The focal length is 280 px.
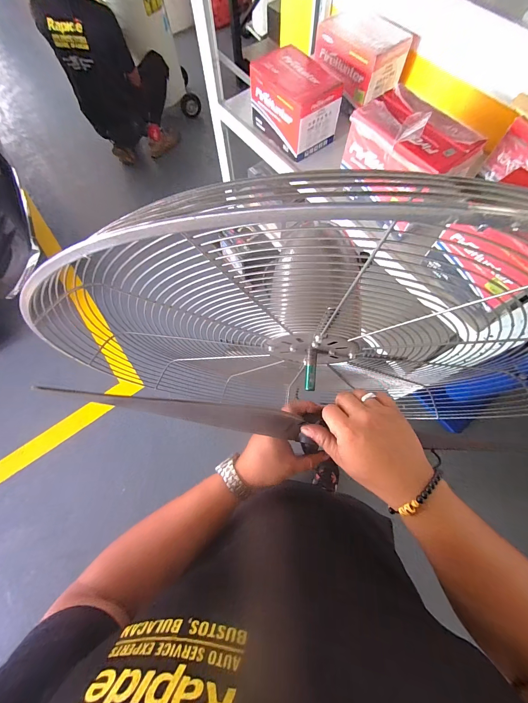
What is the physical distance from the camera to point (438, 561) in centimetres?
29.9

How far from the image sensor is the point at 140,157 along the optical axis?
6.476 feet

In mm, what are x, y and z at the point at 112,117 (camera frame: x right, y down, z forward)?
(-920, -1414, 1728)

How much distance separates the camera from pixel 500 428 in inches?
60.75

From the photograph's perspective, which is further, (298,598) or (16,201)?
(16,201)

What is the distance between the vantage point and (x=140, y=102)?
1.765 metres

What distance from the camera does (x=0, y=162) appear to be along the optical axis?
1386 mm

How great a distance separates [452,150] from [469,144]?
0.042 metres

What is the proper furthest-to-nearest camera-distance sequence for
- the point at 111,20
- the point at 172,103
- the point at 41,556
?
the point at 172,103 → the point at 111,20 → the point at 41,556

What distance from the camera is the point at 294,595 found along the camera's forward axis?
40.4 cm

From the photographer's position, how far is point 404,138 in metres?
0.749

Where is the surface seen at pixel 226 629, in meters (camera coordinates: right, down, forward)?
(-0.026, 0.193, 0.192)

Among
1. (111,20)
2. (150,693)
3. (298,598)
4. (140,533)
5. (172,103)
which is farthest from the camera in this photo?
(172,103)

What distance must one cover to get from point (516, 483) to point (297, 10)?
2503 mm

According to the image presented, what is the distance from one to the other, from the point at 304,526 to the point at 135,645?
306 millimetres

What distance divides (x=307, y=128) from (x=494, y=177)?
23.68 inches

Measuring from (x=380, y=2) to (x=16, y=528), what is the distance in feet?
8.795

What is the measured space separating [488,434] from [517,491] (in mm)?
290

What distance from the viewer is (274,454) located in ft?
1.237

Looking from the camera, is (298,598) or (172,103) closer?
(298,598)

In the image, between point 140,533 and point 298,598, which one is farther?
point 298,598

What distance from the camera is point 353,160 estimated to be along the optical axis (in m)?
0.884

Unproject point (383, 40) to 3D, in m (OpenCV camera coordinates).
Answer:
(0.404, -1.052, 0.986)
